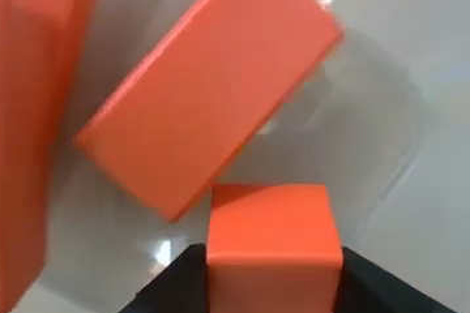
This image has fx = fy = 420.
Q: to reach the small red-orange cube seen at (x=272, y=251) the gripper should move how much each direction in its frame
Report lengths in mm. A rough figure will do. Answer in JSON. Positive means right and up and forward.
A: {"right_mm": -4, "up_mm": 13, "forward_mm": -16}
